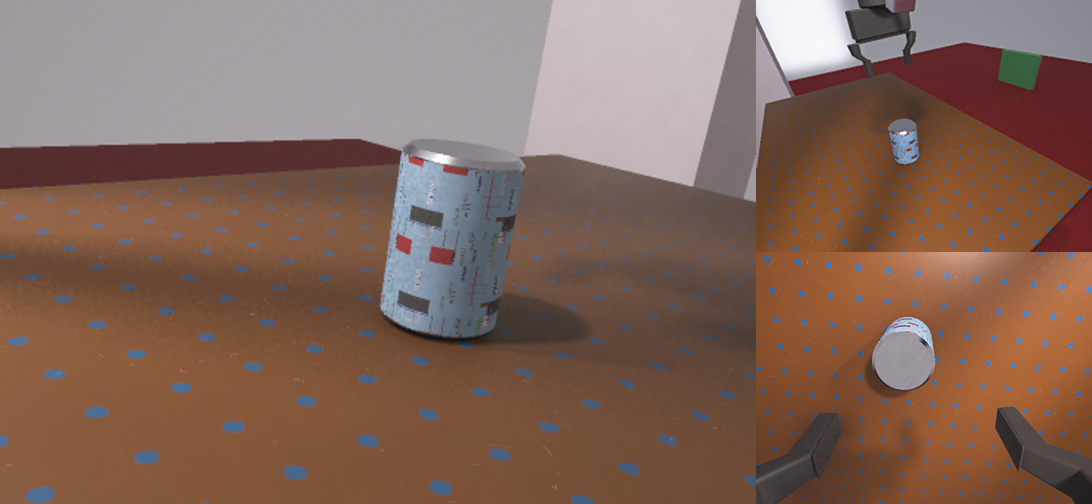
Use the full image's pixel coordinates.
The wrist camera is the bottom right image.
Q: Which is further off, the spot at x=756, y=295 or the can seen at x=904, y=355? Answer in a sentence.
A: Comparing the spot at x=756, y=295 with the can seen at x=904, y=355, the object at greater depth is the spot at x=756, y=295.
Q: How far does the camera sit from the spot at x=1090, y=304? Answer in a sentence.
A: In camera coordinates, the spot at x=1090, y=304 has a depth of 35.7 cm.
Q: Could you estimate how much farther the spot at x=924, y=465 is from the camera than the spot at x=1077, y=264? Answer in a sentence.
A: The camera's distance to the spot at x=924, y=465 is greater than its distance to the spot at x=1077, y=264 by 14.2 cm.
